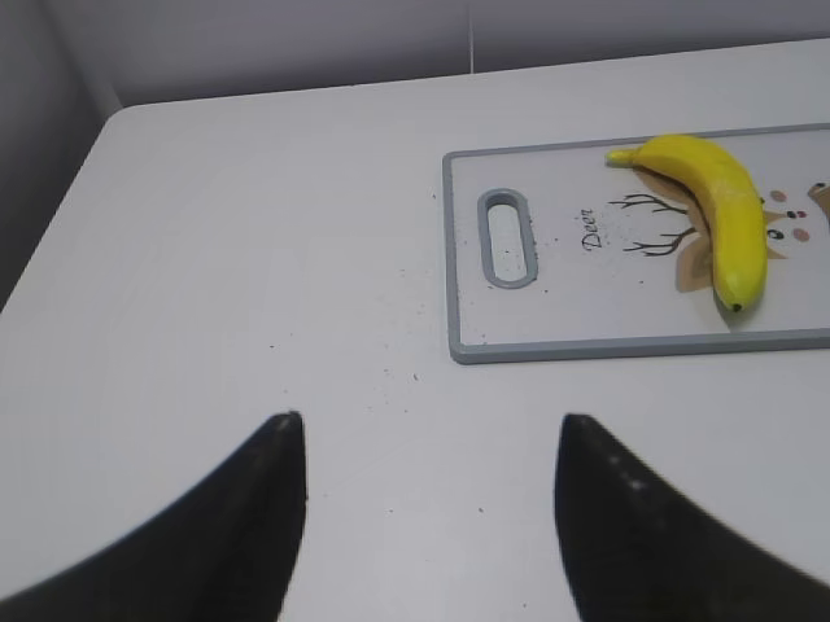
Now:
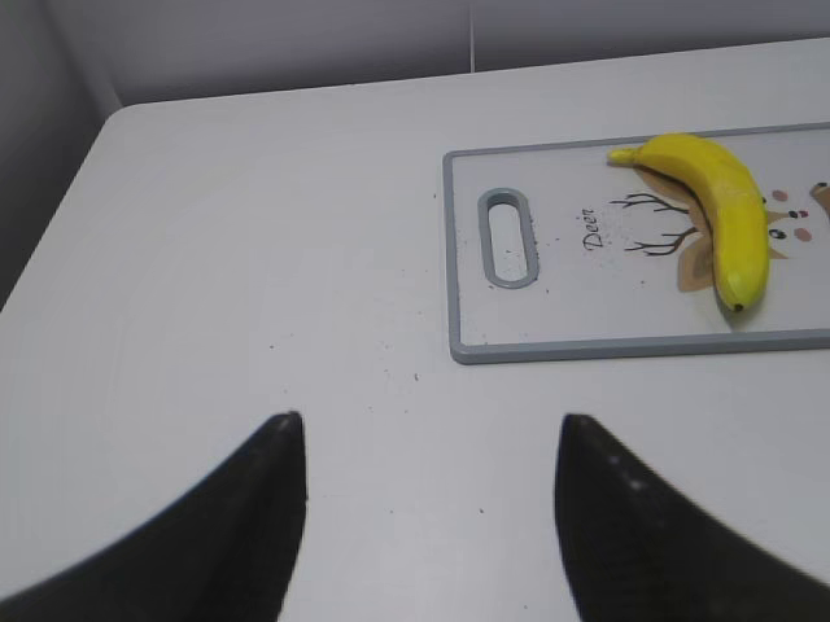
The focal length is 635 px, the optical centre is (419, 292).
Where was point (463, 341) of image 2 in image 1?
[463, 341]
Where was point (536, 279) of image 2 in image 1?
[535, 279]
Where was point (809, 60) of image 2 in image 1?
[808, 60]
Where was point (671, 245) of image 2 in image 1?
[669, 245]
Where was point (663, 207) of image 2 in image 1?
[662, 208]
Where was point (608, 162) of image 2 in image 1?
[607, 163]
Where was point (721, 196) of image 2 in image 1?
[720, 196]
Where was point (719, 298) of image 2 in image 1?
[717, 298]
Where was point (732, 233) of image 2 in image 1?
[730, 234]
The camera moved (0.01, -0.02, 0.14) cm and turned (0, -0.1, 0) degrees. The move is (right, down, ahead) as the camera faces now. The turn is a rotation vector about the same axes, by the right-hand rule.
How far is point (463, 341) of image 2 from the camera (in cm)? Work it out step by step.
In image 1: (463, 341)
Lens distortion: small
Without the rotation = (463, 341) rotated by (0, 0.1, 0) degrees = (464, 341)
Parallax in x = 464 - 463 = 1 px, too small to triangulate
Estimated depth ~ 43.2 cm
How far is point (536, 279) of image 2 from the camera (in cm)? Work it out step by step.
In image 1: (535, 279)
Lens distortion: small
Without the rotation = (535, 279) rotated by (0, 0.1, 0) degrees = (536, 279)
Parallax in x = 536 - 536 = 0 px, too small to triangulate
Estimated depth ~ 46.3 cm
